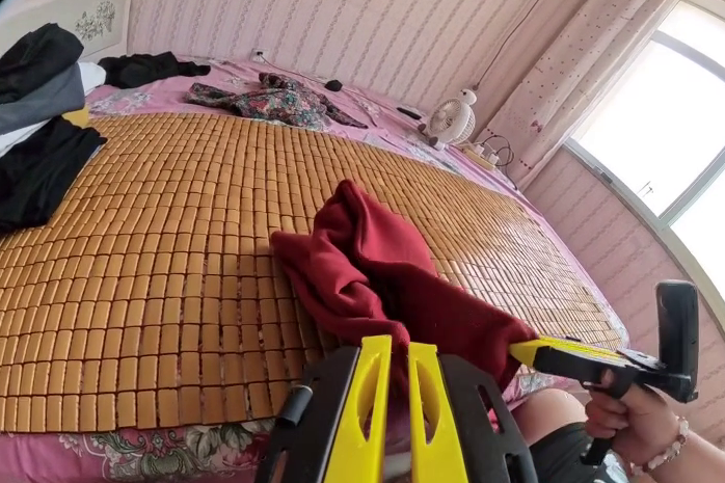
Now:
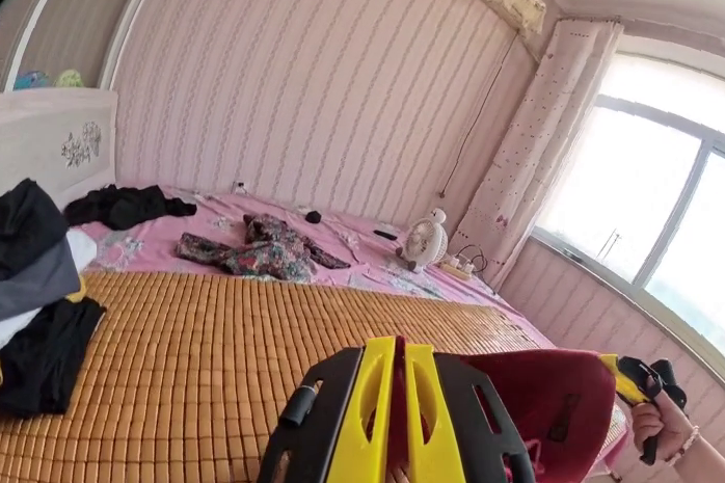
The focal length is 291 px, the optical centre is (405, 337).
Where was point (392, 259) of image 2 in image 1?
[413, 132]
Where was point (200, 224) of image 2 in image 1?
[213, 80]
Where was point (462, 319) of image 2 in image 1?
[480, 197]
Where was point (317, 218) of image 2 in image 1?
[337, 87]
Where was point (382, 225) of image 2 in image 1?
[407, 107]
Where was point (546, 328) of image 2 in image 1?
[567, 236]
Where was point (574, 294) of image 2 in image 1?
[599, 211]
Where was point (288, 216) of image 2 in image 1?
[306, 81]
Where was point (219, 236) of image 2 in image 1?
[232, 89]
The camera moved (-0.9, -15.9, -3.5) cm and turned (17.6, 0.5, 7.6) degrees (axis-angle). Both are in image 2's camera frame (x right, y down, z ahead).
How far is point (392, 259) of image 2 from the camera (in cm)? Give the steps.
In image 1: (413, 132)
Lens distortion: too large to triangulate
Depth by eye ≈ 146.0 cm
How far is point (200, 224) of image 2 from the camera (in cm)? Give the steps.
In image 1: (213, 80)
Lens distortion: too large to triangulate
Depth by eye ≈ 102.6 cm
